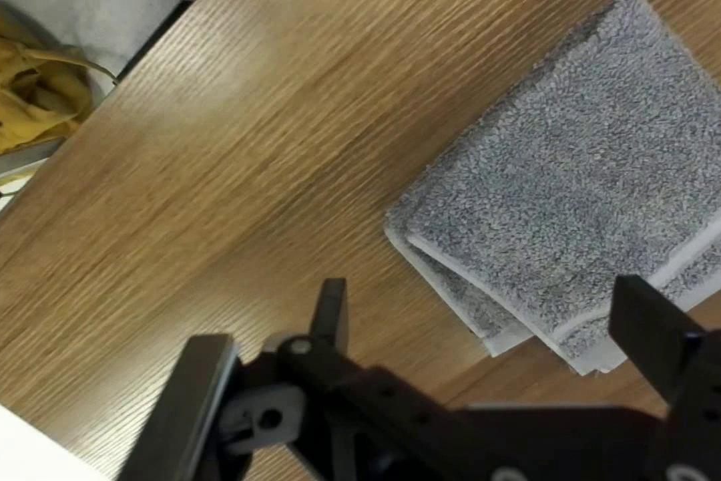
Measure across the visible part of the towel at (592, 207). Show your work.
True span ≈ 16.0 cm
Opposite edges: (499, 100), (666, 291)
Span in pixels = sqrt((666 - 499)^2 + (291 - 100)^2) = 254 px
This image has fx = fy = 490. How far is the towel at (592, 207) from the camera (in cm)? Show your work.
Depth = focal length * true span / span in pixels = 490 * 16.0 / 254 = 30.9 cm
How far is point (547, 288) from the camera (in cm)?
32.1
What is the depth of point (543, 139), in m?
0.277
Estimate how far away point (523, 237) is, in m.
0.304
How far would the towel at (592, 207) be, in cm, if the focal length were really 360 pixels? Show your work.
Depth = focal length * true span / span in pixels = 360 * 16.0 / 254 = 22.7 cm
